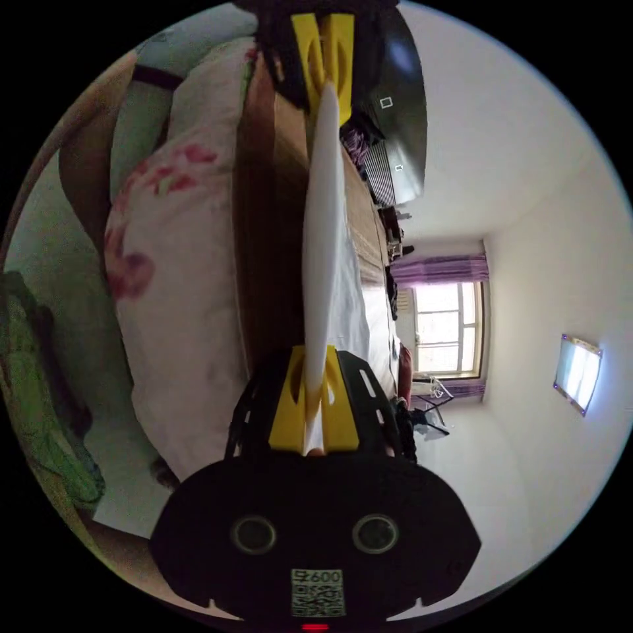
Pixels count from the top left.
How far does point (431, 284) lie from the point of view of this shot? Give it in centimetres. around 466.6cm
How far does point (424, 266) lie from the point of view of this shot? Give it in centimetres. around 467.5cm
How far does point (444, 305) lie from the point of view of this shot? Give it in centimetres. around 475.0cm
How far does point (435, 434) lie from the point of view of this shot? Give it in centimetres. around 287.4cm
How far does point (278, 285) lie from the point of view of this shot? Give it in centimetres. around 26.9cm
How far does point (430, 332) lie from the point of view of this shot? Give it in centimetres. around 505.8cm
